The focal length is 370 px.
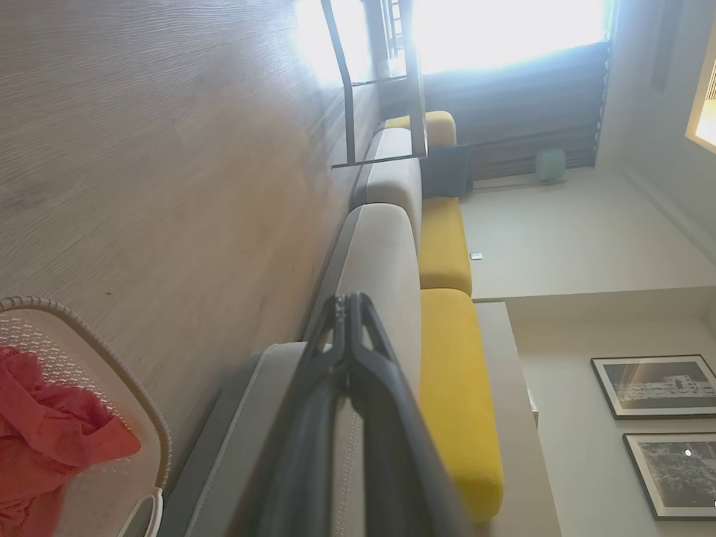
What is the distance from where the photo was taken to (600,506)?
1.89 metres

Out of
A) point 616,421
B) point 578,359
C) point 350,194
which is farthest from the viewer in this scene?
point 578,359

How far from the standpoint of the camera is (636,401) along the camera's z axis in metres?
2.34

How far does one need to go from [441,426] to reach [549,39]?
3365 mm

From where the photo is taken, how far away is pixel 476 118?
138.42 inches

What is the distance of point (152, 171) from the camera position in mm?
655

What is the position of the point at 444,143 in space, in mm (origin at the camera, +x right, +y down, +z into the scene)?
(691, -1007, 2892)

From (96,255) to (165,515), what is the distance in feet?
1.35

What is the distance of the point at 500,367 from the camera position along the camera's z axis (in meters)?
2.20

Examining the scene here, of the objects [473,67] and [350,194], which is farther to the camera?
[473,67]

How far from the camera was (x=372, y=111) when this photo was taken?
8.823 ft

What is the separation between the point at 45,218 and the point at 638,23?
4037mm

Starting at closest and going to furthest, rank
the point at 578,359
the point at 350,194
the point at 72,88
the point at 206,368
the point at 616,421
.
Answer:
the point at 72,88, the point at 206,368, the point at 350,194, the point at 616,421, the point at 578,359

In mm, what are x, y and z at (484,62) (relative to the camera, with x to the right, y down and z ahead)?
(1147, -1883, 3236)

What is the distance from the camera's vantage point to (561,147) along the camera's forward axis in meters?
3.57

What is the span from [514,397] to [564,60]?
9.533ft

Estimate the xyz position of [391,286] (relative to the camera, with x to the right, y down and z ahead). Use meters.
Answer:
(0.115, 0.060, 1.268)

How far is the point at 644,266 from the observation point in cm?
263.8

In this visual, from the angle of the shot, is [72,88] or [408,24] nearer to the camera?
[72,88]

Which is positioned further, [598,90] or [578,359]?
[598,90]

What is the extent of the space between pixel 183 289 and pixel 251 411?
0.27m

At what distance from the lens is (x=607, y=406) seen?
7.806ft

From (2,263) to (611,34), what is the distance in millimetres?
4033
